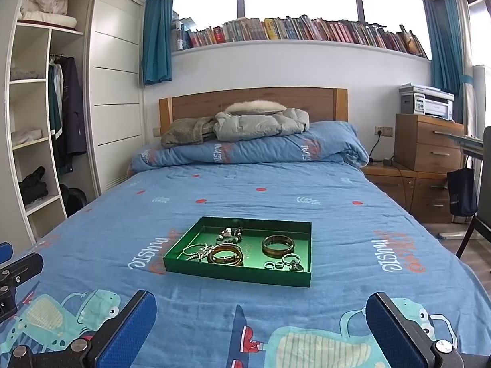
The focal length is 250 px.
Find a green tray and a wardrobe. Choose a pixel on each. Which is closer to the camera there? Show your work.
Green tray: pixel (205, 231), depth ≈ 66.4 cm
Wardrobe: pixel (102, 43), depth ≈ 119.2 cm
Comparison: 66.4 < 119.2
Closer: green tray
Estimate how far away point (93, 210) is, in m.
0.89
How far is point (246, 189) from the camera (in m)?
1.01
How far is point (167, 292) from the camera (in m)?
0.44
